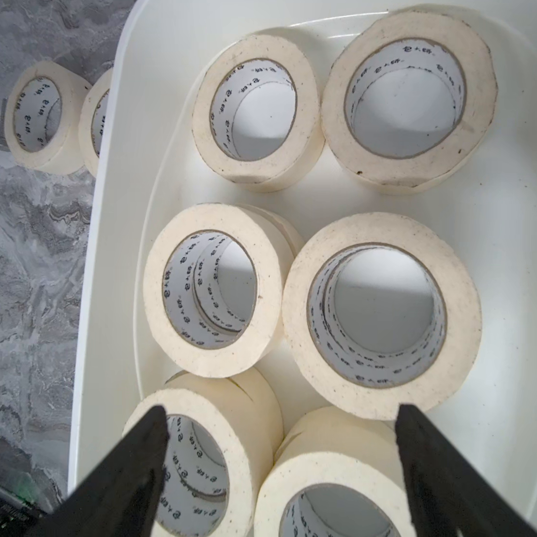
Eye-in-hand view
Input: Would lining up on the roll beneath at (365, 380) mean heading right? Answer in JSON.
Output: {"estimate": true}
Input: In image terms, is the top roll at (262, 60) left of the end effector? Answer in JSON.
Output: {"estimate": true}
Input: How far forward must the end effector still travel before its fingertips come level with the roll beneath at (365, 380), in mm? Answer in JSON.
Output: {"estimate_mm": 82}
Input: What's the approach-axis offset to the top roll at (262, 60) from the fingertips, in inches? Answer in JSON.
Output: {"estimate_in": 9.6}
